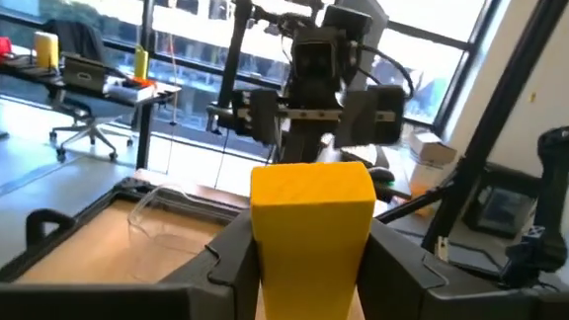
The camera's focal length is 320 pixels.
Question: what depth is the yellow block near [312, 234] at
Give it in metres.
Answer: It's about 0.081 metres away.

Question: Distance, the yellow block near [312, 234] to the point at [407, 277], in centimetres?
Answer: My estimate is 2.4 centimetres.

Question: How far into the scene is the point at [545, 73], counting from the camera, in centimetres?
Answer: 281.0 centimetres.

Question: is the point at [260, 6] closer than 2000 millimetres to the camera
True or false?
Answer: true

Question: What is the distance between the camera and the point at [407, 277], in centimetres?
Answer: 6.6 centimetres or so.

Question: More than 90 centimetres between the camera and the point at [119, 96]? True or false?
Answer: true

